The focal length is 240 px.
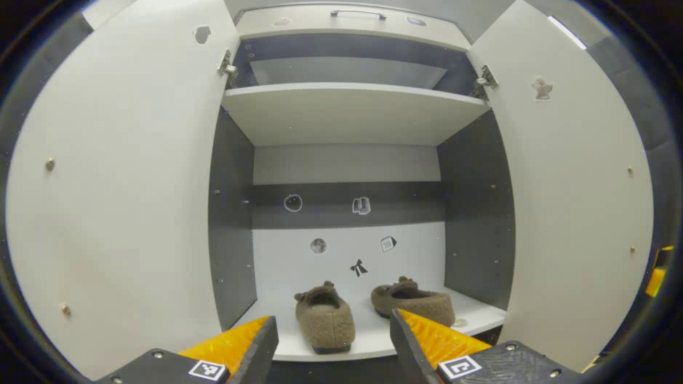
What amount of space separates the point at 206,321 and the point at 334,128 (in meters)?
0.49

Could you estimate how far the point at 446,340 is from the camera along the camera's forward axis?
0.09 m

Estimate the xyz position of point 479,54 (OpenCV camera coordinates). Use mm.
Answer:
(306, -339, 351)

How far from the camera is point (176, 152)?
205mm

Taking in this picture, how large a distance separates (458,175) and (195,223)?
567 millimetres

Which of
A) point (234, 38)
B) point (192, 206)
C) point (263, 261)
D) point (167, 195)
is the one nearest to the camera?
point (167, 195)

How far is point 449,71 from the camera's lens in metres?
0.48

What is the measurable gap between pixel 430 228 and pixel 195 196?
21.81 inches

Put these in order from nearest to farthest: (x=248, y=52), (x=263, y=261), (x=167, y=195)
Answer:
(x=167, y=195) < (x=248, y=52) < (x=263, y=261)

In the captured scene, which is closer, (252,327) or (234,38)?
(252,327)

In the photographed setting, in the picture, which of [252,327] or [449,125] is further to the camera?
[449,125]

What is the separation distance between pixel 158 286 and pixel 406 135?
59.1cm

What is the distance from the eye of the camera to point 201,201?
26.5cm

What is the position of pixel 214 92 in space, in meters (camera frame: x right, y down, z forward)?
(-0.188, -0.174, 0.285)

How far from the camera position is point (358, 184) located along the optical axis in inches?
23.61

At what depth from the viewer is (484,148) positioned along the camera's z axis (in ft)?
1.39

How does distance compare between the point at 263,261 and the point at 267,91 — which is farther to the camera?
the point at 263,261

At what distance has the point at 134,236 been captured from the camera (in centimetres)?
13.5

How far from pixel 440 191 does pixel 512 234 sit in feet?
0.99

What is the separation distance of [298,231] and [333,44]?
1.672ft

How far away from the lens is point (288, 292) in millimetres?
521

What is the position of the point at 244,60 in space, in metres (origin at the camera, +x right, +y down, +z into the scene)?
(-0.203, -0.330, 0.399)

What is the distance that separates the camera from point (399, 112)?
1.444ft
